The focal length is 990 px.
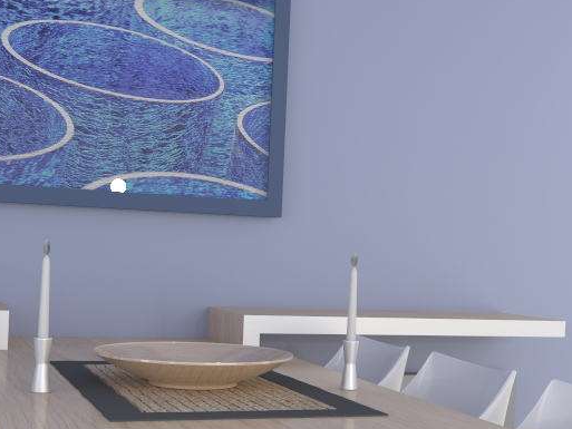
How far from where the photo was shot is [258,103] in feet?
12.5

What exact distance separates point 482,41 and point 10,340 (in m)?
2.27

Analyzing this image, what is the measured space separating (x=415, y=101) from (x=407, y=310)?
861 mm

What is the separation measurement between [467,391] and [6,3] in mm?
2073

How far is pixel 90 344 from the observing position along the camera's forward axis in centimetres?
334

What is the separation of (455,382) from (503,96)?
72.7 inches

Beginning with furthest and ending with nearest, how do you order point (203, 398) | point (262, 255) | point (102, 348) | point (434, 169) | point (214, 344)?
point (434, 169), point (262, 255), point (214, 344), point (102, 348), point (203, 398)

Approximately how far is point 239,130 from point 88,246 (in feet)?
2.33

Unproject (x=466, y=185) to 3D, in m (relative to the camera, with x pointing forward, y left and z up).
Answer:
(4.17, -0.76, 0.12)

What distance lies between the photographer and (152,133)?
144 inches

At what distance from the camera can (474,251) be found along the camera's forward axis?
164 inches

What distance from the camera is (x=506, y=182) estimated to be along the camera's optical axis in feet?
13.9

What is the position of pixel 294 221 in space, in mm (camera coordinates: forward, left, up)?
(3906, -36, -27)

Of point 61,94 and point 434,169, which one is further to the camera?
point 434,169

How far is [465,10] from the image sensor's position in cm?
418

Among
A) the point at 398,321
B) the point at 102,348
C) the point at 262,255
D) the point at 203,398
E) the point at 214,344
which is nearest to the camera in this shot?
the point at 203,398

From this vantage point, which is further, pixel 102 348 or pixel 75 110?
pixel 75 110

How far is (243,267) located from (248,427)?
196 centimetres

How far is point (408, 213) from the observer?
407 centimetres

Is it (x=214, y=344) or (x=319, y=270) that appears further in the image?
(x=319, y=270)

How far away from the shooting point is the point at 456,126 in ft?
13.6

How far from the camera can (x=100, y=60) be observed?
3.60 metres

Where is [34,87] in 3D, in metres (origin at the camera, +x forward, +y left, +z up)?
(3.52, 0.88, 0.44)
